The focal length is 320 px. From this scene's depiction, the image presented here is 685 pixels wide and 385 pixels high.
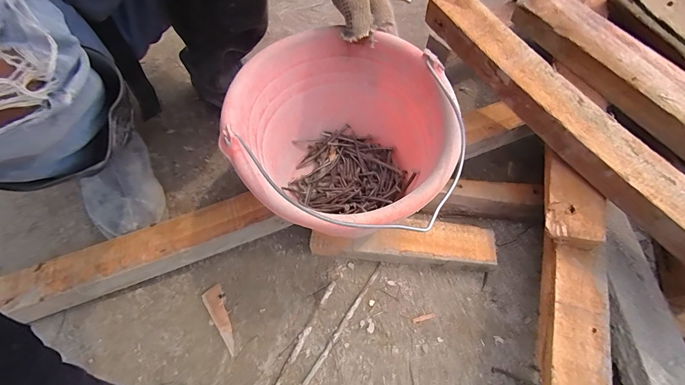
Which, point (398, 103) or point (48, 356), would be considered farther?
point (398, 103)

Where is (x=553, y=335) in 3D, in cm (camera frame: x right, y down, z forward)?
(23.2, 15.7, 35.6)

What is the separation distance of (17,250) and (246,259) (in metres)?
0.34

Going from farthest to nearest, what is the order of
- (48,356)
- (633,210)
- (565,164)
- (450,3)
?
(450,3) → (565,164) → (633,210) → (48,356)

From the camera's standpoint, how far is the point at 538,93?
39.4 centimetres

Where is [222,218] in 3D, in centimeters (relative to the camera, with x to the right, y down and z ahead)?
(-16.3, 3.5, 44.1)

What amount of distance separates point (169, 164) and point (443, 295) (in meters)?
0.49

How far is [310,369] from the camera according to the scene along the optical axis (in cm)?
41.2

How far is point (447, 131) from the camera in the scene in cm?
29.1

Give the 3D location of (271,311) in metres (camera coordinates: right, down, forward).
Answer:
(-0.097, 0.164, 0.446)

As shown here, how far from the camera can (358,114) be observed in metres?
0.45

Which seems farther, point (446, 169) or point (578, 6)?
point (578, 6)

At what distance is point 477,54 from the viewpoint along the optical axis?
43.1cm

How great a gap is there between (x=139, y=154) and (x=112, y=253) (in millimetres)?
158

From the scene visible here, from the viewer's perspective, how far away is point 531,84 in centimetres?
39.9

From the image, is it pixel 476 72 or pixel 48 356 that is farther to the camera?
pixel 476 72

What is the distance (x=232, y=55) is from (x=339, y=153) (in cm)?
21.7

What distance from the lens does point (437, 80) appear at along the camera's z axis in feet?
1.02

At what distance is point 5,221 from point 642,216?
86.8cm

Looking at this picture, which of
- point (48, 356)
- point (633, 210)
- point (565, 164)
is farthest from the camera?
point (565, 164)

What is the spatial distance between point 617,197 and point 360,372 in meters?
0.37

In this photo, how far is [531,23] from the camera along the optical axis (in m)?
0.48

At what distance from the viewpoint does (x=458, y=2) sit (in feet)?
1.48
